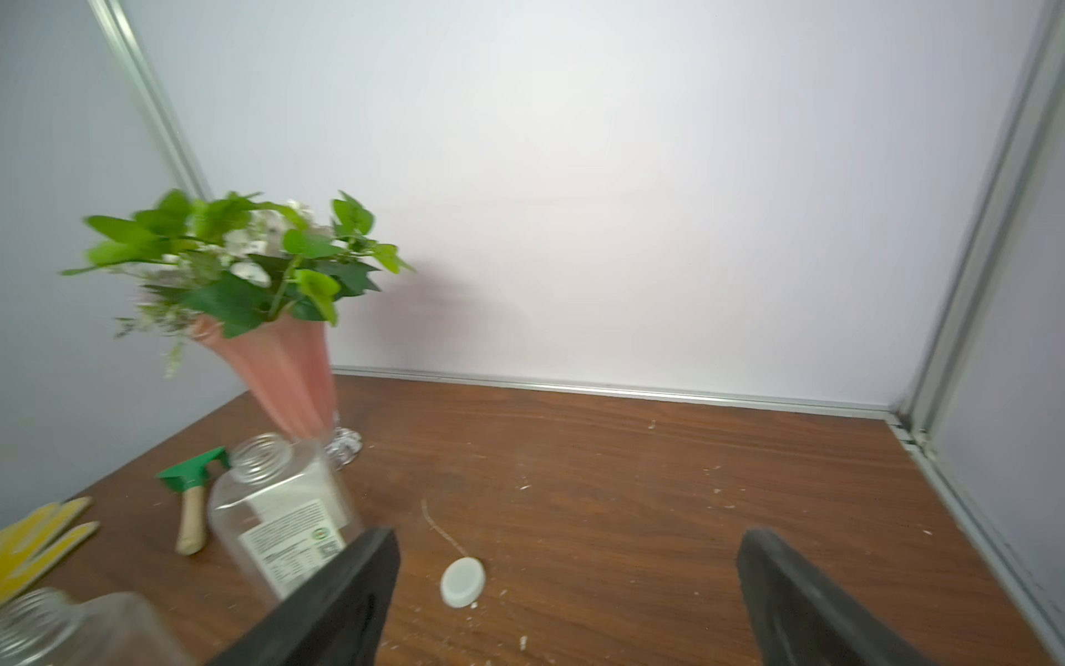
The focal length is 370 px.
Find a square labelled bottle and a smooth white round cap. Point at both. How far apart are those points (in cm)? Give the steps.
Square labelled bottle: pixel (283, 516), depth ≈ 32.7 cm
Smooth white round cap: pixel (463, 579), depth ≈ 36.9 cm
Offset across the image ≈ 16.8 cm
Depth offset = 36.9 - 32.7 = 4.2 cm
Total distance = sqrt(offset across the image^2 + depth offset^2) = sqrt(16.8^2 + 4.2^2) = 17.3 cm
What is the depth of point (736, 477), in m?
0.444
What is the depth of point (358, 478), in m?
0.518
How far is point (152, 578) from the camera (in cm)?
42.1
